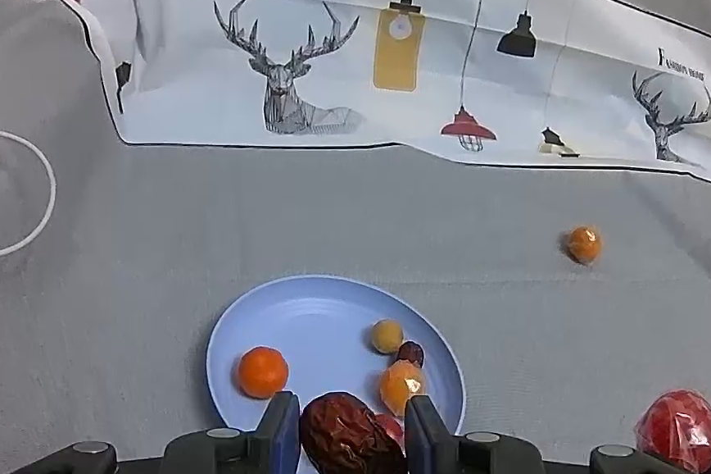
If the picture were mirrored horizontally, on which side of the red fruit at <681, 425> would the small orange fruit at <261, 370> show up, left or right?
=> Right
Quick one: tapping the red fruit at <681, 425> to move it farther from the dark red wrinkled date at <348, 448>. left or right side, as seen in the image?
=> Left
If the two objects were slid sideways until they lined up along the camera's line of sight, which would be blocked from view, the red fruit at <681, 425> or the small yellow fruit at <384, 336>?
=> The small yellow fruit
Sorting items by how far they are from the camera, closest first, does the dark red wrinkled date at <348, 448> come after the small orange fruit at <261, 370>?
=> No
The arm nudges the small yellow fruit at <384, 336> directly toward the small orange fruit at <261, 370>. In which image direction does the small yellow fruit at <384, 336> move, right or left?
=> Left
